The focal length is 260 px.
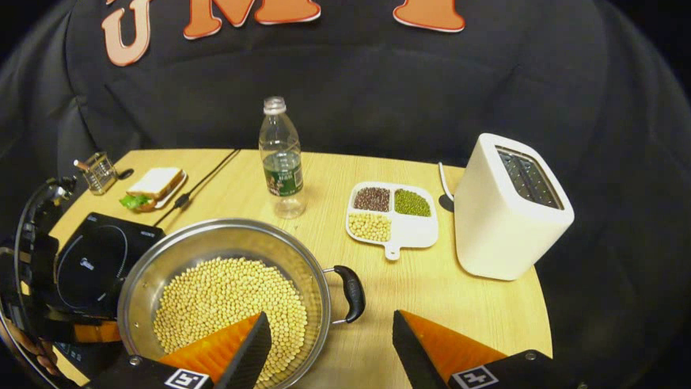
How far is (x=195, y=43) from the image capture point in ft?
1.456

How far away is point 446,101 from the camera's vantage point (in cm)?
53.6

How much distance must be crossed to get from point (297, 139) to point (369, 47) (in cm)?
31.9

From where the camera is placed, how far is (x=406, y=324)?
12.4 centimetres

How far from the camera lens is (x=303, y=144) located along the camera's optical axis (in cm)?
67.8

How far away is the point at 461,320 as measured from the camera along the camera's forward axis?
0.272m

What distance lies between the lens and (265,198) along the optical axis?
0.482 metres

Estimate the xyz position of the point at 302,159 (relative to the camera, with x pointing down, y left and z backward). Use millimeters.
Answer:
(-96, 102, -602)

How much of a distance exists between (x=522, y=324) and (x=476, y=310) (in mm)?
85

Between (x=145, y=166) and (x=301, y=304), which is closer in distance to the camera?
(x=301, y=304)

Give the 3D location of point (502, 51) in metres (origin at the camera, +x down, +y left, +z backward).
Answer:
(-0.372, -0.361, -0.408)

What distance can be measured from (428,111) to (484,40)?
25.3 cm

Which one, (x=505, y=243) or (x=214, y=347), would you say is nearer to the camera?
(x=214, y=347)

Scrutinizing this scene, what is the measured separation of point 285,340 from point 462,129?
0.624 m

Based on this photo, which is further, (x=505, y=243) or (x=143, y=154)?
(x=143, y=154)

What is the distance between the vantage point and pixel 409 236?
0.388 meters

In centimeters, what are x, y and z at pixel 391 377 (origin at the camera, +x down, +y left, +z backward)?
(23.3, -5.7, -21.5)

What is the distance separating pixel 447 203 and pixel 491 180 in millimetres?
187

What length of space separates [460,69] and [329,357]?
64.6cm

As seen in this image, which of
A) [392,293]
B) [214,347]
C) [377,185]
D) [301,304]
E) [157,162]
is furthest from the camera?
[157,162]

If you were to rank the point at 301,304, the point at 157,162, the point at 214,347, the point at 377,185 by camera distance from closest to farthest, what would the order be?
1. the point at 214,347
2. the point at 301,304
3. the point at 377,185
4. the point at 157,162

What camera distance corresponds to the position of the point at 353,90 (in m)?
0.549

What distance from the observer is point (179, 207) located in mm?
427
